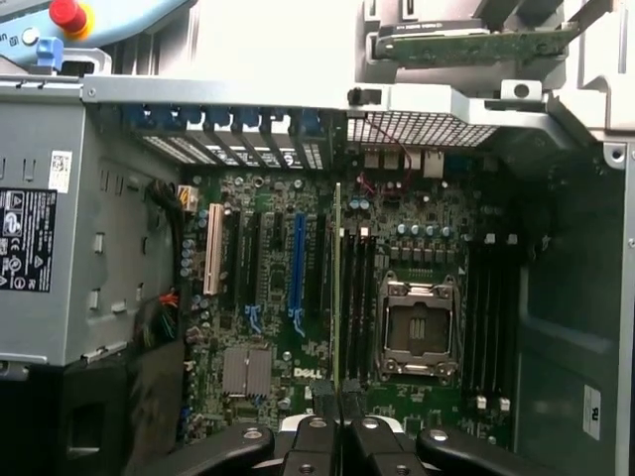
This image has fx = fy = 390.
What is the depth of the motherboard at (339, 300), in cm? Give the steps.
Real span ≈ 30.3 cm
Endpoints: (191, 300), (513, 300)
Span in pixels = 513 − 191 = 322 px
Distance from the camera = focal length × real span / span in pixels = 390 × 30.3 / 322 = 36.7 cm
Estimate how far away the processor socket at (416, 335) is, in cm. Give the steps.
Real span ≈ 8.3 cm
Endpoints: (416, 284), (416, 374)
Span in pixels = 374 − 284 = 90 px
Distance from the camera = focal length × real span / span in pixels = 390 × 8.3 / 90 = 36.0 cm
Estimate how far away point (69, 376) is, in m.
0.24
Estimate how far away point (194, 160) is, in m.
0.36
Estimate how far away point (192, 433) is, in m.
0.38
